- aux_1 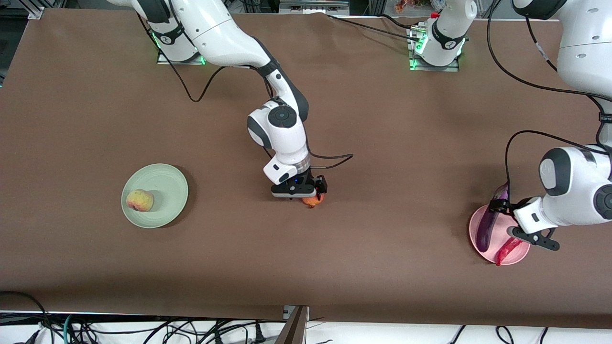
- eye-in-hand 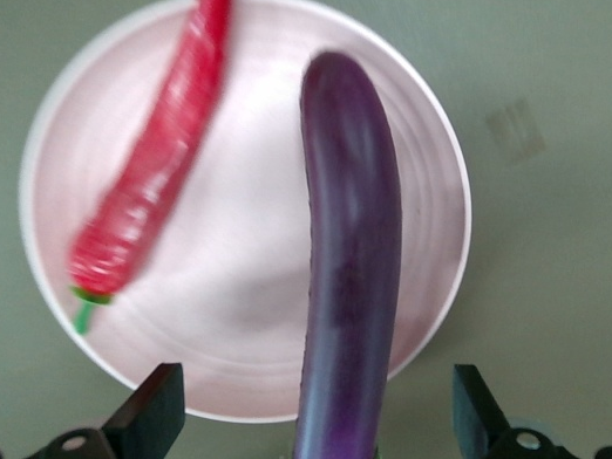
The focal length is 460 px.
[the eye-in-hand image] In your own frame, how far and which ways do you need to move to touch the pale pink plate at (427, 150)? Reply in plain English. For the tool tip to get to the pale pink plate at (427, 150), move it 4.7 cm right, 8.2 cm up and 5.2 cm forward.
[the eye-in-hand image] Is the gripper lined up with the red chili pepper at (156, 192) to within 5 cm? no
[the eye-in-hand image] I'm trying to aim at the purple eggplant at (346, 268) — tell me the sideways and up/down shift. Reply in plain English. To point right at the purple eggplant at (346, 268), I need to shift 1.0 cm right and 3.9 cm up.
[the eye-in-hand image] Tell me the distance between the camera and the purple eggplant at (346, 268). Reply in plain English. The distance from the camera to the purple eggplant at (346, 268) comes out to 16.3 cm.
